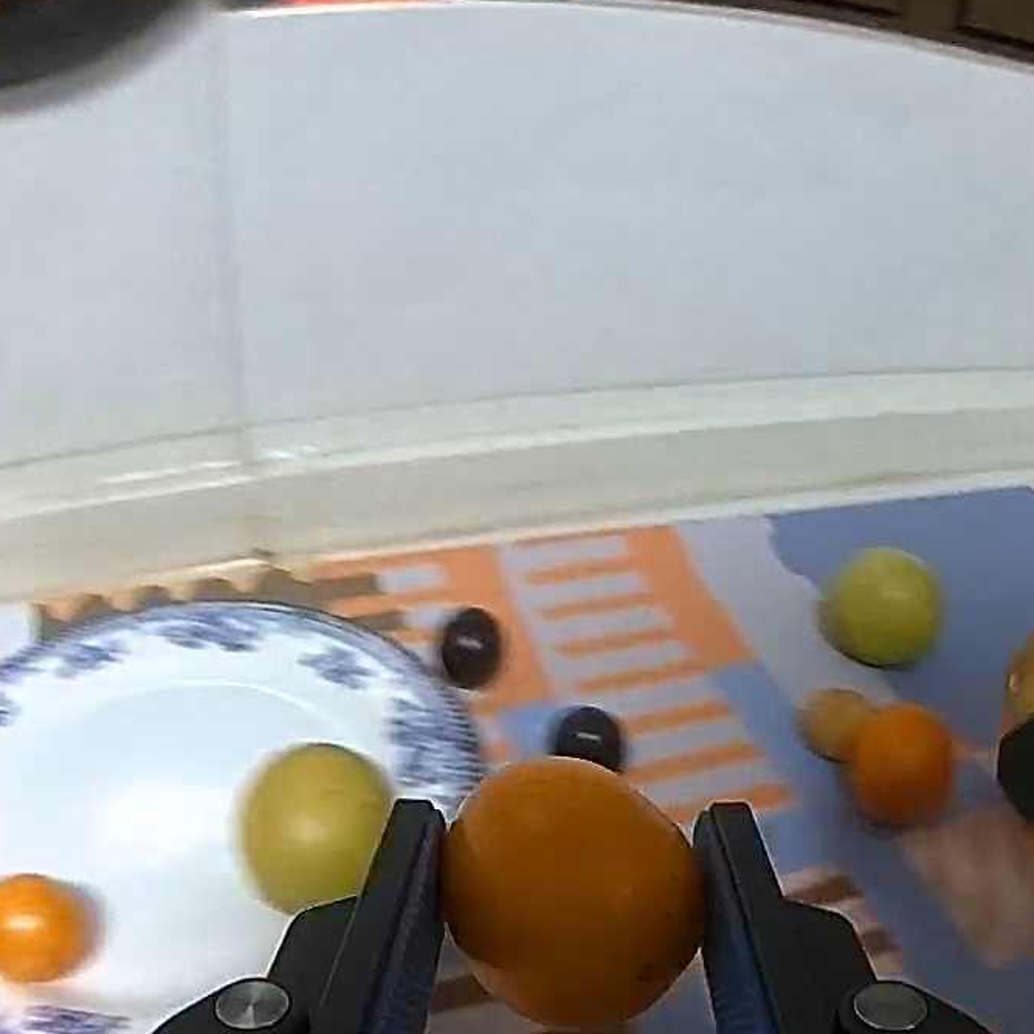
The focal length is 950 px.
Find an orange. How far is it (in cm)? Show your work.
Pixel: (566, 879)
Edge pixels: (469, 795), (664, 990)
Span in pixels = √((664 - 469)² + (990 - 795)²) = 276 px
Physical span ≈ 3.3 cm
Distance = focal length × physical span / span in pixels = 950 × 3.3 / 276 = 11.4 cm
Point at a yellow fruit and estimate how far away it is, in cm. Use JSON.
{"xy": [317, 809], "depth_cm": 24.9}
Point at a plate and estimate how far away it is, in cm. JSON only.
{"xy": [101, 754], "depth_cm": 31.3}
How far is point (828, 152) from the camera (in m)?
0.422
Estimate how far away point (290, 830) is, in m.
0.245
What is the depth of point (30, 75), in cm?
28.7
